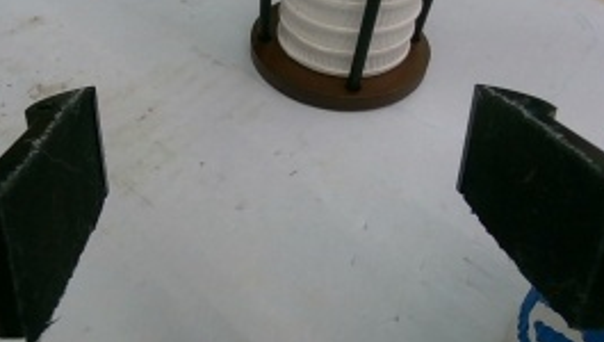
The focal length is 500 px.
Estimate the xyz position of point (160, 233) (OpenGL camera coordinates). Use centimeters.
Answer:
(-6.1, -2.7, -20.9)

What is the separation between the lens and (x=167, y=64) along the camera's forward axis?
0.932ft

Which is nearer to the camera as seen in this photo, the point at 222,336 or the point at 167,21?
the point at 222,336

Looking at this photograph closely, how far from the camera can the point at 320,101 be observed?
0.268m

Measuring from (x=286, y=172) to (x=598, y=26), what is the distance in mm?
255

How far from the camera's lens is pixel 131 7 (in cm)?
32.1

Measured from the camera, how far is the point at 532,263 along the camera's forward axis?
0.094m

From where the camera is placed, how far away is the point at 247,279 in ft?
0.659

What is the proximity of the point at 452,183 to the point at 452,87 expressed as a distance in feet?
0.242

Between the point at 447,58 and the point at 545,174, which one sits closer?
the point at 545,174

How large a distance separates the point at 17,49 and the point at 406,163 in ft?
0.781

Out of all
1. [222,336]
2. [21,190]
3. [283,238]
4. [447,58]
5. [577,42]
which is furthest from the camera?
[577,42]

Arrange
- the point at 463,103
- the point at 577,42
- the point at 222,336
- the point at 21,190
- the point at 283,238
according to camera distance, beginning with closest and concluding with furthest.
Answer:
the point at 21,190 < the point at 222,336 < the point at 283,238 < the point at 463,103 < the point at 577,42

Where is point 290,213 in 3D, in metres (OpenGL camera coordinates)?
(-0.006, -0.019, -0.224)

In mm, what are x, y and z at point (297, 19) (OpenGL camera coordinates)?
(-3, 81, -260)

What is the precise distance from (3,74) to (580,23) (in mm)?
373

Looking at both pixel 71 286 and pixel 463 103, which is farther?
pixel 463 103

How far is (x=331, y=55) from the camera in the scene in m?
0.262

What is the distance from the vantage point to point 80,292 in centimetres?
18.8

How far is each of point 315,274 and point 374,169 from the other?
2.60 inches

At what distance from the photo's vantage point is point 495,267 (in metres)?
0.218

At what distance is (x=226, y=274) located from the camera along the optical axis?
201mm

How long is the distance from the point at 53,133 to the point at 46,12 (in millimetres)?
280
